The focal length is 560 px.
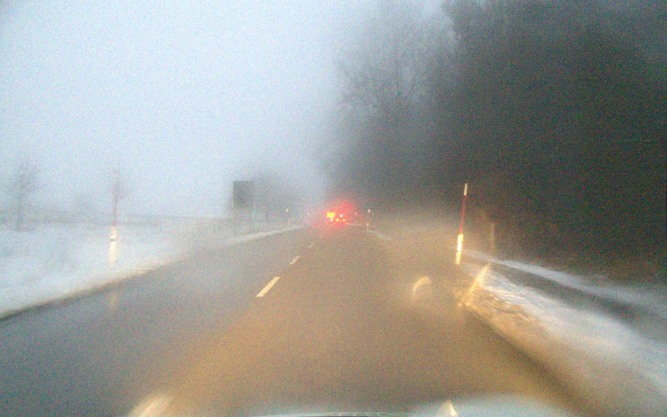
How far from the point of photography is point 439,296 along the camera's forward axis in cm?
1016

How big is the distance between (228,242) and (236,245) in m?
1.54

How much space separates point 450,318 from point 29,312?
6.23 m

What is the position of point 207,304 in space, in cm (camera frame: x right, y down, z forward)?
(-209, 151, 891)

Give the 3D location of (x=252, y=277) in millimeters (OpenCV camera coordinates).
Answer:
(-1919, 1535, 12428)

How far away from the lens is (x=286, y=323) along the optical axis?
7.57 metres

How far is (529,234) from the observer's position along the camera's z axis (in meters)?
26.9

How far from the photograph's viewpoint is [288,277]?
40.9 feet

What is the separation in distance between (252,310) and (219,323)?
1046 millimetres

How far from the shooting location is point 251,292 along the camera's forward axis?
10.2 meters

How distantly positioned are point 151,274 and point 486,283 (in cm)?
759

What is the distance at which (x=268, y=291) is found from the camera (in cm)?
1052

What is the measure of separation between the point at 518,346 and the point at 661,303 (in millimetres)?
5620

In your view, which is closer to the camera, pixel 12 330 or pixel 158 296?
pixel 12 330

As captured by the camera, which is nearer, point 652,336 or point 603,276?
point 652,336

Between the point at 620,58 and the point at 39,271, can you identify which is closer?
the point at 620,58

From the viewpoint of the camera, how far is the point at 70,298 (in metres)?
9.69

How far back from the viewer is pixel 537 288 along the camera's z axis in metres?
12.3

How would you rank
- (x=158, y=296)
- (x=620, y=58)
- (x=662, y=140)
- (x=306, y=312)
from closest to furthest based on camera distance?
(x=306, y=312) → (x=158, y=296) → (x=620, y=58) → (x=662, y=140)

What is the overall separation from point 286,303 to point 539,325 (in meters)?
3.92

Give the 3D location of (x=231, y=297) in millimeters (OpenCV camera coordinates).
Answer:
(-1874, 1530, 9771)

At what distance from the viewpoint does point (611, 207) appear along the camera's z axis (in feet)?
60.1

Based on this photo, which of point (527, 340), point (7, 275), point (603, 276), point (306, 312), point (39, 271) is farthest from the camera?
point (603, 276)
